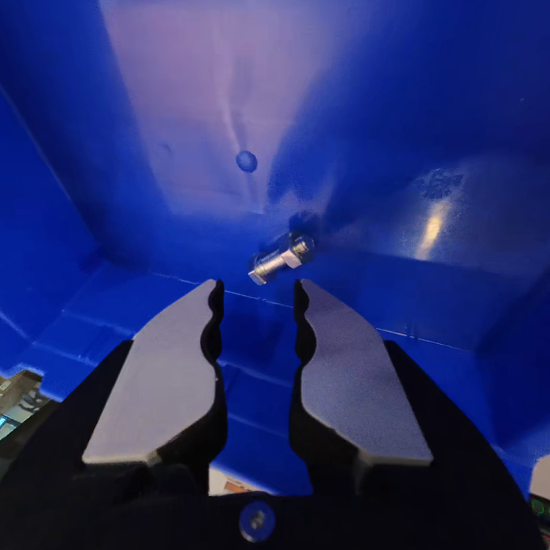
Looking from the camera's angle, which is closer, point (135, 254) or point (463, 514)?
point (463, 514)

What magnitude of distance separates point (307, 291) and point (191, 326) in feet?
0.15

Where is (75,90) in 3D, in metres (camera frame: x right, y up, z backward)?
(-0.091, 0.081, -0.145)

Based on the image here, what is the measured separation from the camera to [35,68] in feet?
0.47

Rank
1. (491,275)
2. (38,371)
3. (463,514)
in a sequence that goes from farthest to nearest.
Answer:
(38,371)
(491,275)
(463,514)

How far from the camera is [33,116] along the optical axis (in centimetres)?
16.3

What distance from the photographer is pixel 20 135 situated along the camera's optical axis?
6.66 inches

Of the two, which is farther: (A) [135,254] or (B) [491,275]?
(A) [135,254]

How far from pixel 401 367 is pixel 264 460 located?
3.71 inches

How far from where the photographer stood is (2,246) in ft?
0.55

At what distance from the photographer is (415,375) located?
3.14 inches

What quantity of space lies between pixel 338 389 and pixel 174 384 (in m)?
0.04

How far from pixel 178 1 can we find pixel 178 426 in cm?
13.1

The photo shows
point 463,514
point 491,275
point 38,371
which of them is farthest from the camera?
point 38,371

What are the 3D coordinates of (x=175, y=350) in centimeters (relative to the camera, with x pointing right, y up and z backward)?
(-2.9, -2.3, -8.4)

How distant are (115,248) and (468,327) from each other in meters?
0.23

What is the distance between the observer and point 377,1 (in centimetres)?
9.5

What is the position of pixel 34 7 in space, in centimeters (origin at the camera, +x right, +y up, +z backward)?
(-9.4, 10.1, -12.6)

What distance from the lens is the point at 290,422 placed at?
0.07m

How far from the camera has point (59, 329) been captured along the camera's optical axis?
0.20 metres

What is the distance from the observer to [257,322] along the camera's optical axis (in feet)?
0.62

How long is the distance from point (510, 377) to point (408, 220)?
87mm
